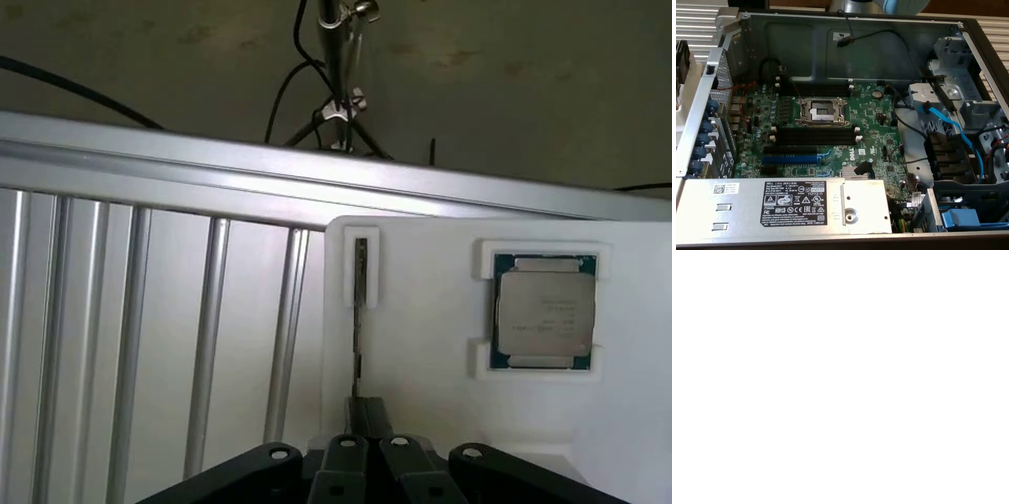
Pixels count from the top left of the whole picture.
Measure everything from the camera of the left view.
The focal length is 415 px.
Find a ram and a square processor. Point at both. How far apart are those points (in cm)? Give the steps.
Ram: pixel (360, 275), depth ≈ 17.7 cm
Square processor: pixel (545, 313), depth ≈ 18.2 cm
Gap in the image plane ≈ 8.4 cm
Depth gap = 18.2 - 17.7 = 0.5 cm
Straight-line distance = √(gap in the image plane² + depth gap²) = √(8.4² + 0.5²) = 8.4 cm
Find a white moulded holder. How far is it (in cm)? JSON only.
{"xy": [421, 346], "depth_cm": 19.7}
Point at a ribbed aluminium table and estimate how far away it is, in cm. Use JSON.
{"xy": [157, 315], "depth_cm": 20.8}
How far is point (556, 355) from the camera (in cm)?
18.4
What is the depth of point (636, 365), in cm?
19.5
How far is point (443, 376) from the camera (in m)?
0.198
